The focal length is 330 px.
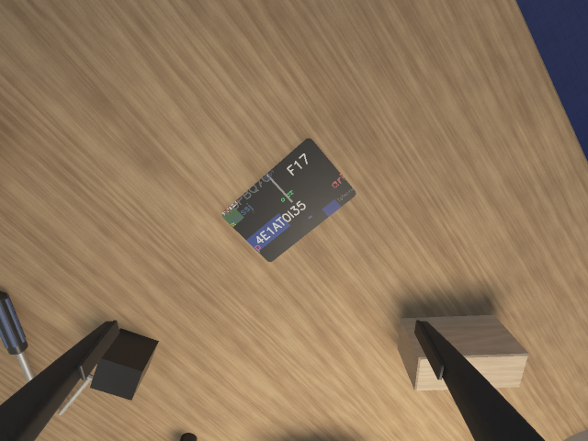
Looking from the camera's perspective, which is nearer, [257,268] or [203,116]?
[203,116]

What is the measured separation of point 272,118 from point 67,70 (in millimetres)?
131

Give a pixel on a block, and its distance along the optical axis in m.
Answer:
(472, 343), 0.248 m

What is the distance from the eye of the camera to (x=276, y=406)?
1.039 ft

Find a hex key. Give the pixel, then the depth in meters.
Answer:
[76,394], 0.305 meters

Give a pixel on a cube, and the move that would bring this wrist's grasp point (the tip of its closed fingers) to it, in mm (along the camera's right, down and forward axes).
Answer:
(124,365), offset (-120, 73, 135)

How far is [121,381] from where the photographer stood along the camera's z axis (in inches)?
10.21

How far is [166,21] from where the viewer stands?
199 mm

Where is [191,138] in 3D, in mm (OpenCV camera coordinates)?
(-69, -56, 224)

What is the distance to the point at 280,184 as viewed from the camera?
23.5cm

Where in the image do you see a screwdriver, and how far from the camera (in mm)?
(14, 334), 270 mm

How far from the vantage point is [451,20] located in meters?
0.20

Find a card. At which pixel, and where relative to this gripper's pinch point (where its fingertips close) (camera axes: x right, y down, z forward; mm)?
[289,201], offset (7, -52, 121)

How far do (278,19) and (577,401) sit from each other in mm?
423

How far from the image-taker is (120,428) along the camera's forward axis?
0.33 metres

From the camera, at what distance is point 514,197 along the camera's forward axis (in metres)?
0.24

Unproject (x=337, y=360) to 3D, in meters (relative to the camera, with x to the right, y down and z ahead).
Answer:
(0.039, 0.125, 0.296)

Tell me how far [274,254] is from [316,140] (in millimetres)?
91

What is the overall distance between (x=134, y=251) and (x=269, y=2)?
0.644 feet

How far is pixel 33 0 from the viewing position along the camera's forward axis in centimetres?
19.4

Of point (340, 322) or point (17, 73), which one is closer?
point (17, 73)

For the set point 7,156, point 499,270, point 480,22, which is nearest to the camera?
point 480,22
